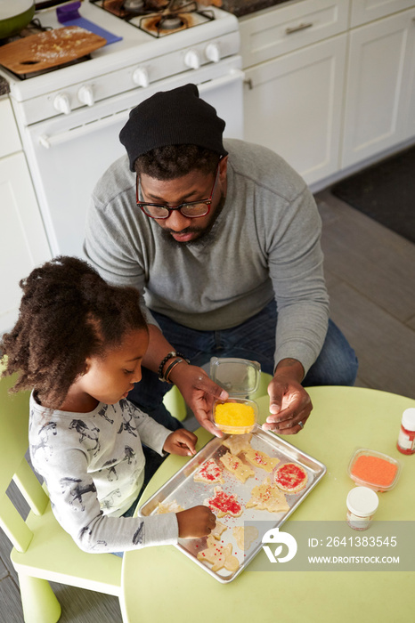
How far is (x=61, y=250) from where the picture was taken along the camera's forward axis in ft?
7.24

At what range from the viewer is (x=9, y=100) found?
187 cm

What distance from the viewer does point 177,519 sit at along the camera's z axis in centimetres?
108

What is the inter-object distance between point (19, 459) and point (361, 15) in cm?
218

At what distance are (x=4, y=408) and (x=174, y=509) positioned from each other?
1.27 feet

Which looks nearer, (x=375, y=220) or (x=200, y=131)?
(x=200, y=131)

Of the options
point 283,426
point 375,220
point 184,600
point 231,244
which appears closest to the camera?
point 184,600

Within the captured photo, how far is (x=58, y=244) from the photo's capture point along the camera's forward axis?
2186 mm

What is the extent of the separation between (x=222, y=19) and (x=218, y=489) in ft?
5.20

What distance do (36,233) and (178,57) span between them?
2.51 ft

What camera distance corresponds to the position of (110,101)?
200 centimetres

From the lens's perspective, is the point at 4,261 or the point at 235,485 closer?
the point at 235,485

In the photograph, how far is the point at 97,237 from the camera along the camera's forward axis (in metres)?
1.52

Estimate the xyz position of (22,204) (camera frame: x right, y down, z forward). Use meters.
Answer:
(-0.62, -0.36, 2.08)

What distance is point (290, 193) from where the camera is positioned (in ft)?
4.91

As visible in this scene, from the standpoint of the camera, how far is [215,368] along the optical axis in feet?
4.48

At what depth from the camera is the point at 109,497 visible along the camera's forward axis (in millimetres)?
1309

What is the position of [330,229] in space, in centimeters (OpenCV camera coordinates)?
(55, -37, 277)

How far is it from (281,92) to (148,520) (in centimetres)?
189

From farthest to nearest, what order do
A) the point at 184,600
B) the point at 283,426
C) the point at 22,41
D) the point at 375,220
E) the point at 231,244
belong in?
1. the point at 375,220
2. the point at 22,41
3. the point at 231,244
4. the point at 283,426
5. the point at 184,600

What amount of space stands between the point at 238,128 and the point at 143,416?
133 centimetres

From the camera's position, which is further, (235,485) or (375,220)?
(375,220)

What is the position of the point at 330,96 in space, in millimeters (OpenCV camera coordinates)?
(522, -911, 2643)
